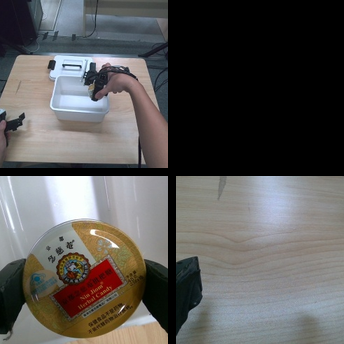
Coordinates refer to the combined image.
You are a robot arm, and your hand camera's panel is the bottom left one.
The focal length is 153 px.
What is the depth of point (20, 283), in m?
0.082
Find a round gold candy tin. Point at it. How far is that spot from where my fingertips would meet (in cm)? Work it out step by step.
Where the fingertips would meet: at (81, 268), depth ≈ 11.2 cm
Round gold candy tin: at (84, 279), depth ≈ 7.9 cm
Ahead = object depth - fingertip depth = 7.9 - 11.2 = -3.3 cm
Right of the fingertips ≈ -0.1 cm
Down from the fingertips ≈ 0.3 cm
Distance = sqrt(ahead^2 + right^2 + down^2) = sqrt((-3.3)^2 + (-0.1)^2 + 0.3^2) = 3.3 cm
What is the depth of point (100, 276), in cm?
7.9
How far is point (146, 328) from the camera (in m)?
0.274
